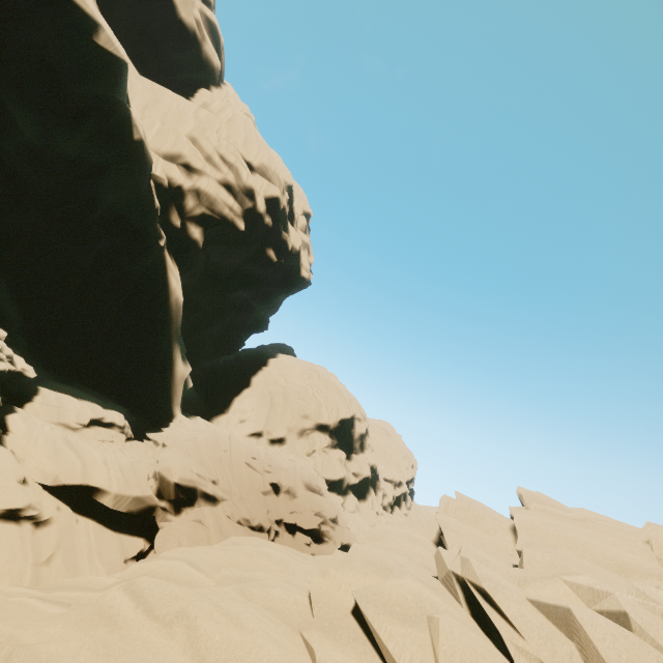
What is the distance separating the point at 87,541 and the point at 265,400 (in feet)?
62.1

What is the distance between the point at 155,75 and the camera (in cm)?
3155

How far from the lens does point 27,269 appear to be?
15.3 metres

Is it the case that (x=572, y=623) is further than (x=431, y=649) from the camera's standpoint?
No

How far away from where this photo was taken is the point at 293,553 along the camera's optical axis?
23.4ft

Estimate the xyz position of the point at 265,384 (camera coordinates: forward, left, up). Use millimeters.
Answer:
(31797, 6310, -5117)

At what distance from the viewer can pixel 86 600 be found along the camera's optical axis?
3.62 metres

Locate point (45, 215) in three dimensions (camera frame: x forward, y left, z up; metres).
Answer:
(15.69, 13.55, 5.47)

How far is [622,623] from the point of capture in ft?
9.48

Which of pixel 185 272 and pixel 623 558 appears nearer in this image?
pixel 623 558

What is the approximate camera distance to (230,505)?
1553cm

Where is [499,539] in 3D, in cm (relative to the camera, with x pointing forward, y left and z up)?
(607, -308, -381)

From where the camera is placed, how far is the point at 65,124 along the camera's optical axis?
14391 mm

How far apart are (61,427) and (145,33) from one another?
1401 inches

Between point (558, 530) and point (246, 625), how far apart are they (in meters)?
5.14

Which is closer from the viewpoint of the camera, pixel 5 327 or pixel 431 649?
pixel 431 649

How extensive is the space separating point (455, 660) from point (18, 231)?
2103 centimetres

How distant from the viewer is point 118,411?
645 inches

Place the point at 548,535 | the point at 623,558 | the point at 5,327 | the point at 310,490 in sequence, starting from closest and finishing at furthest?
the point at 623,558 → the point at 548,535 → the point at 5,327 → the point at 310,490

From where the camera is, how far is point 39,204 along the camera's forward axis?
1563cm

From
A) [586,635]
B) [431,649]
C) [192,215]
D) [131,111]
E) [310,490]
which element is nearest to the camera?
[586,635]

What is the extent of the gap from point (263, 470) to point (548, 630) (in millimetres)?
18341

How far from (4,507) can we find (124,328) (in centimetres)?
1223
